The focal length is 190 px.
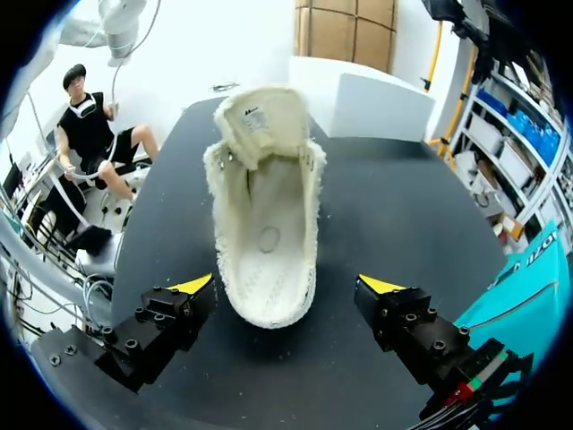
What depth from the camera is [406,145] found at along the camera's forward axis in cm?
37.7

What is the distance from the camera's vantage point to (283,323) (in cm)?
11.5

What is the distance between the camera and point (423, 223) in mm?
227

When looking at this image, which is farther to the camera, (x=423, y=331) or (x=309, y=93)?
(x=309, y=93)

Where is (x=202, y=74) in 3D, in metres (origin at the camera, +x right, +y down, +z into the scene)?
(-0.642, -1.052, 1.064)

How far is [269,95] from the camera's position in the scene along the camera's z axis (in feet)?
0.507

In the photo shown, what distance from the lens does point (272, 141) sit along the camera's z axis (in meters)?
0.189

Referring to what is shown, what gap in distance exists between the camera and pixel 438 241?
20.7 cm

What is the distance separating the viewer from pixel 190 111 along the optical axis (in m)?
0.482

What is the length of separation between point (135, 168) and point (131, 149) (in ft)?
1.830

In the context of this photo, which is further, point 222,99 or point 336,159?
point 222,99

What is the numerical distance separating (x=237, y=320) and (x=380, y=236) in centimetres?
18.7

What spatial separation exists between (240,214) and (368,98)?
326mm

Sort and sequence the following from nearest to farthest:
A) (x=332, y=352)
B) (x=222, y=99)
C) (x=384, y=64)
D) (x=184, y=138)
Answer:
1. (x=332, y=352)
2. (x=184, y=138)
3. (x=222, y=99)
4. (x=384, y=64)

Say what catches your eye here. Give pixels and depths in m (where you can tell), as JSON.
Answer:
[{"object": "table", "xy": [403, 206], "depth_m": 0.247}, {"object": "shoe", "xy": [264, 206]}]

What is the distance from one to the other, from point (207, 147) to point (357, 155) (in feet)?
0.944

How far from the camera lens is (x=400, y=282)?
0.570 ft

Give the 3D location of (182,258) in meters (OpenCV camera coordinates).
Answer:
(-0.118, 0.053, 0.186)
